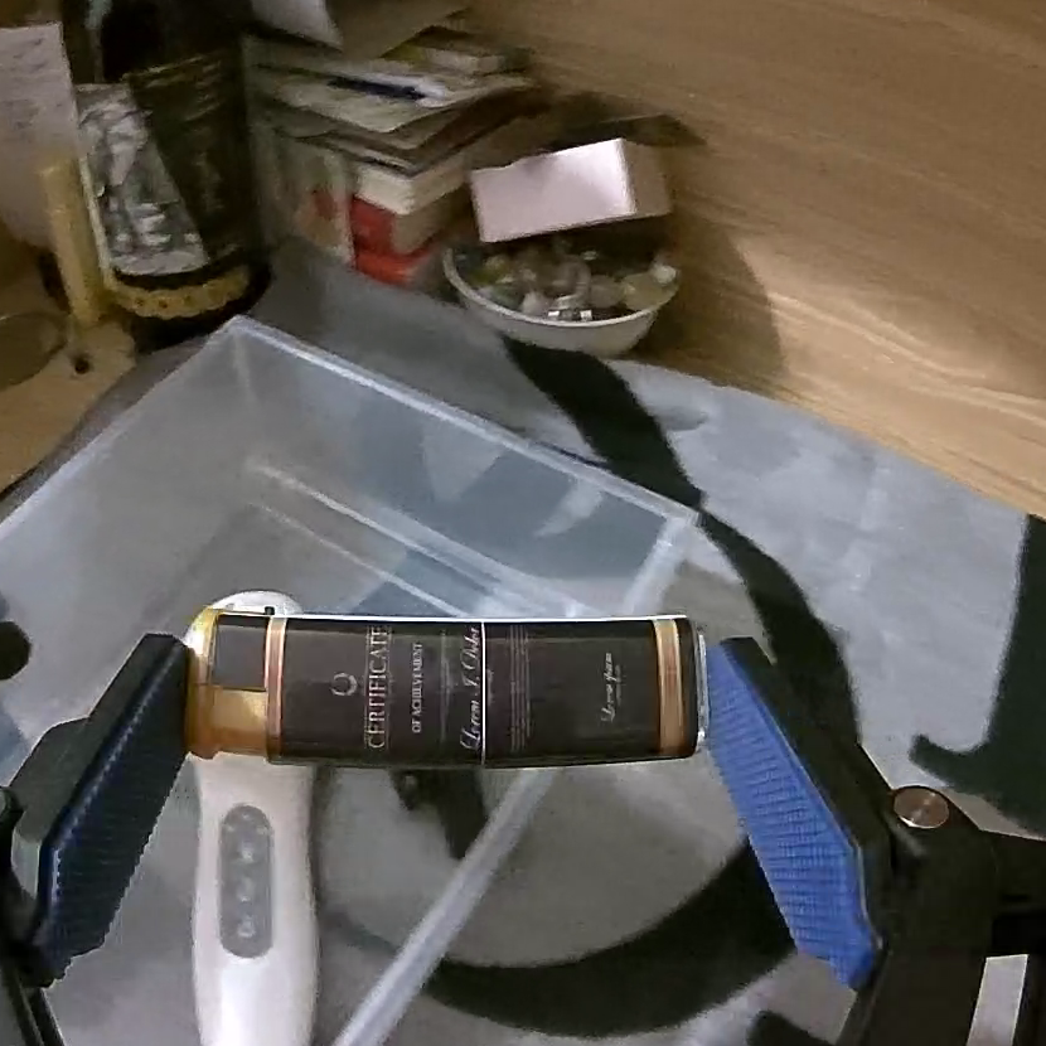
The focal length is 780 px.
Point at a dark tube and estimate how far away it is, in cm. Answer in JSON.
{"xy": [454, 689], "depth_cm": 11.3}
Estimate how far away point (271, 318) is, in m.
0.34
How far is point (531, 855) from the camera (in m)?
0.21
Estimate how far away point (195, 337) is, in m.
0.33
